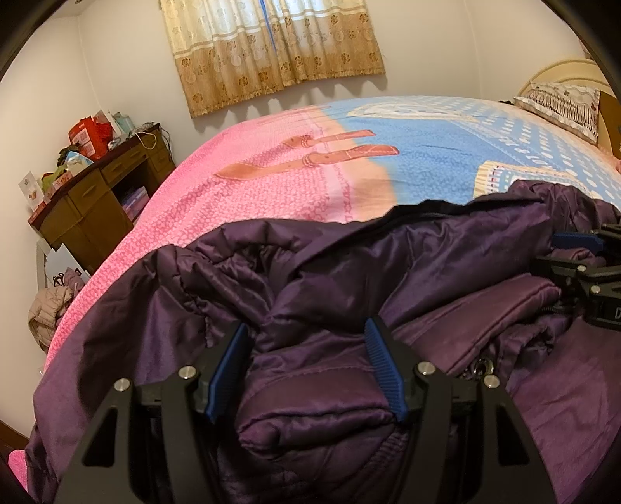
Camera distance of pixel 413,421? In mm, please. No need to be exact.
about 60 mm
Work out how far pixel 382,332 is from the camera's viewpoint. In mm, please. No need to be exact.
about 97 mm
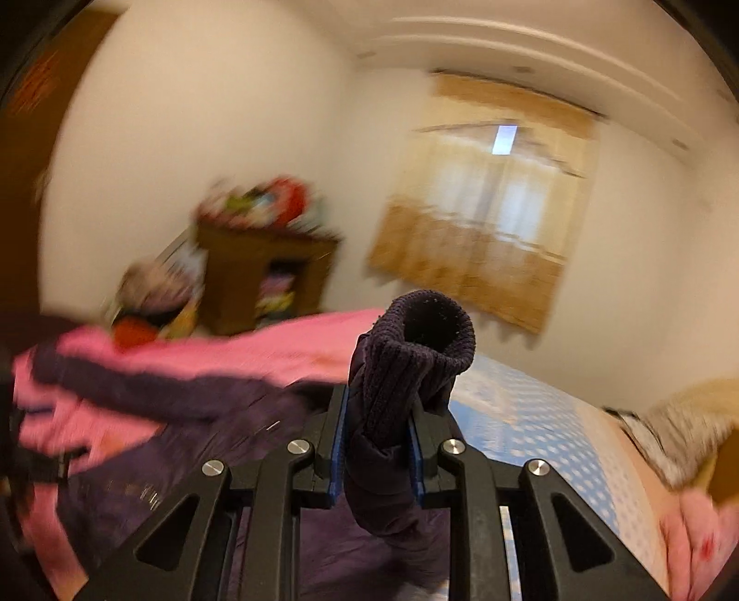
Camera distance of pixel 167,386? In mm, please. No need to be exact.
about 368 mm
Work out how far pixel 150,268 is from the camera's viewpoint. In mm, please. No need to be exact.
about 1265 mm
